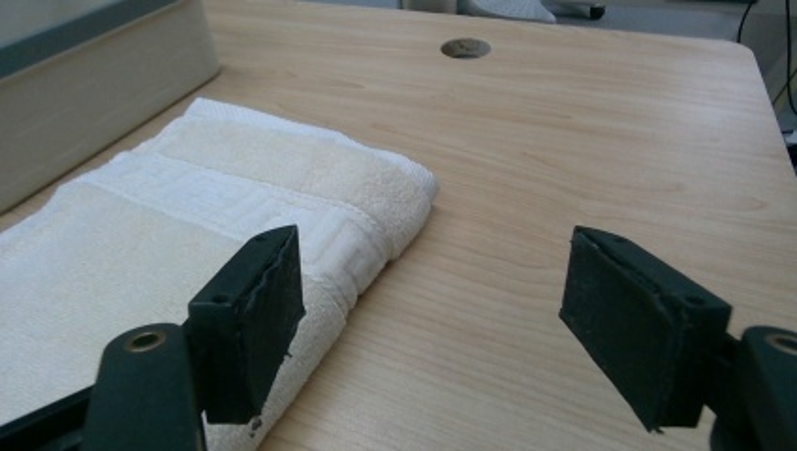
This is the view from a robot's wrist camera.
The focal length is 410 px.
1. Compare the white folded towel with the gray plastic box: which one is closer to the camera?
white folded towel
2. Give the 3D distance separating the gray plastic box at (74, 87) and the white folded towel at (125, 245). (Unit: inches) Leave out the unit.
6.9
